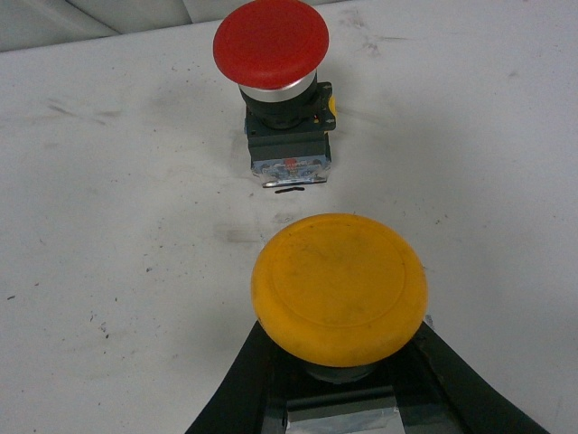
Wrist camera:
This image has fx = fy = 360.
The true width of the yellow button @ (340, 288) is 3.6 cm.
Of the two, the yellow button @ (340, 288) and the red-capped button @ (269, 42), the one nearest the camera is the yellow button.
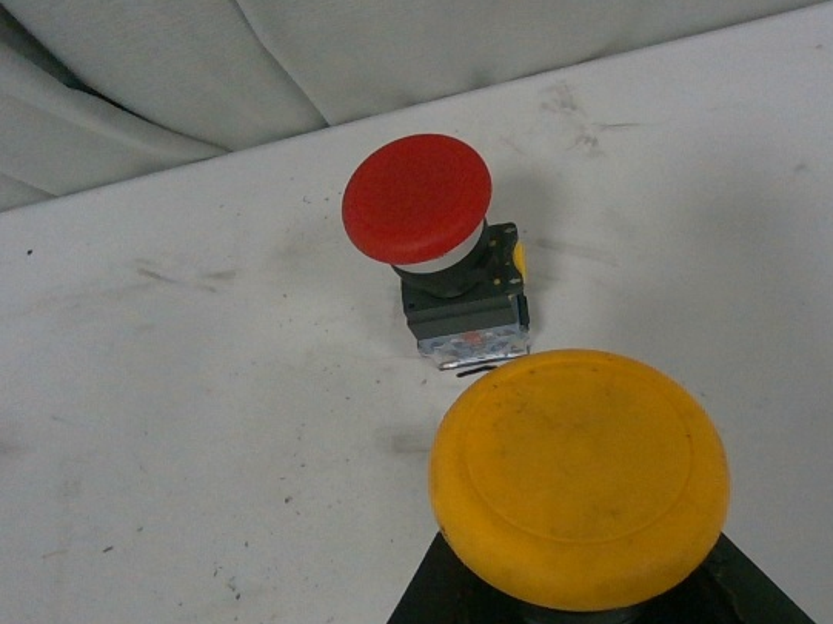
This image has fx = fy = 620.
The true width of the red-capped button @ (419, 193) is 3.7 cm.
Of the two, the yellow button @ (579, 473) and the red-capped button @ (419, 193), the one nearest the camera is the yellow button.
